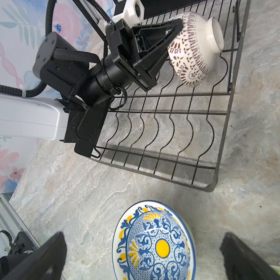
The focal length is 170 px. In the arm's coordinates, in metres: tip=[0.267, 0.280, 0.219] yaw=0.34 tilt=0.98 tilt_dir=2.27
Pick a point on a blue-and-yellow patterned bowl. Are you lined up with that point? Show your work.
Blue-and-yellow patterned bowl: at (155, 250)
Spot straight below the gripper: (206, 233)
Offset right in the image: about -0.075 m
Offset up in the image: about -0.023 m
Image right, in the arm's axes = (cos(yaw), sin(yaw)) = (cos(0.34), sin(0.34)) = (0.943, 0.333)
Image up, in the arm's axes = (-sin(yaw), cos(yaw)) = (-0.333, 0.943)
Move = offset right * image right + offset up * image up = -0.075 * (0.943, 0.333) + (-0.023) * (-0.333, 0.943) = (-0.063, -0.047) m
Goal = tip + move = (0.267, 0.280) + (-0.063, -0.047) = (0.204, 0.233) m
Distance to move = sqrt((-0.063)^2 + (-0.047)^2) = 0.079 m
Lined up (within 0.02 m)? 0.079 >= 0.02, so no
